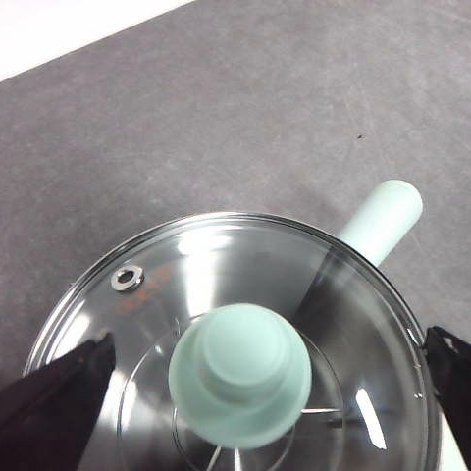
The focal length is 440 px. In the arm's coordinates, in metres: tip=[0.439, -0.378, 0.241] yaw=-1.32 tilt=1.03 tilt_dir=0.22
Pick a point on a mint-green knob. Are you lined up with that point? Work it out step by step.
Mint-green knob: pixel (238, 372)
Spot straight below the gripper: (272, 365)
Gap right in the image ≈ -0.010 m
Gap up in the image ≈ -0.003 m
Image right, in the arm's axes = (cos(yaw), sin(yaw)) = (cos(-1.32), sin(-1.32)) = (0.248, -0.969)
Image up, in the arm's axes = (-sin(yaw), cos(yaw)) = (0.969, 0.248)
Move = gap right · image right + gap up · image up = -0.010 · (0.248, -0.969) + (-0.003) · (0.969, 0.248) = (-0.005, 0.009) m
Goal = tip + move = (0.439, -0.378) + (-0.005, 0.009) = (0.434, -0.369) m
Distance to move = √((-0.005)² + 0.009²) = 0.010 m
Lined up (within 0.02 m)? 0.010 < 0.02, so yes
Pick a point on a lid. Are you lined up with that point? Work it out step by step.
Lid: pixel (354, 362)
Spot straight below the gripper: (272, 365)
Gap right in the image ≈ 0.038 m
Gap up in the image ≈ 0.024 m
Image right, in the arm's axes = (cos(yaw), sin(yaw)) = (cos(-1.32), sin(-1.32)) = (0.248, -0.969)
Image up, in the arm's axes = (-sin(yaw), cos(yaw)) = (0.969, 0.248)
Move = gap right · image right + gap up · image up = 0.038 · (0.248, -0.969) + 0.024 · (0.969, 0.248) = (0.033, -0.031) m
Goal = tip + move = (0.439, -0.378) + (0.033, -0.031) = (0.472, -0.409) m
Distance to move = √(0.033² + (-0.031)²) = 0.045 m
Lined up (within 0.02 m)? 0.045 ≥ 0.02, so no
